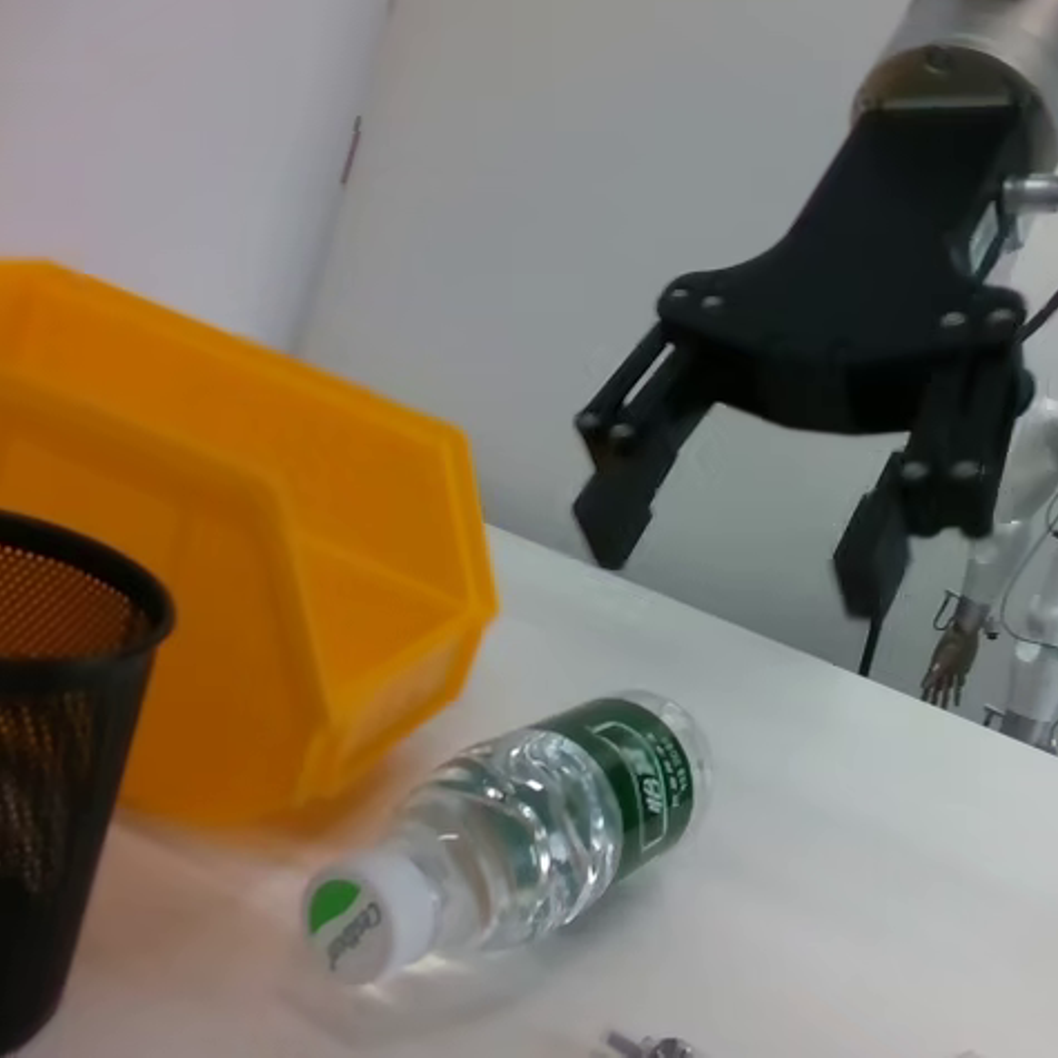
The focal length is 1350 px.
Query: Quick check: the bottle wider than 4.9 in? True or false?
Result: False.
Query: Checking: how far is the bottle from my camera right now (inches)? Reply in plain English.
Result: The camera is 14.9 in from the bottle.
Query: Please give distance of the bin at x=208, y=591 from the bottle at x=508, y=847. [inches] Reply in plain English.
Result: ~4.4 in
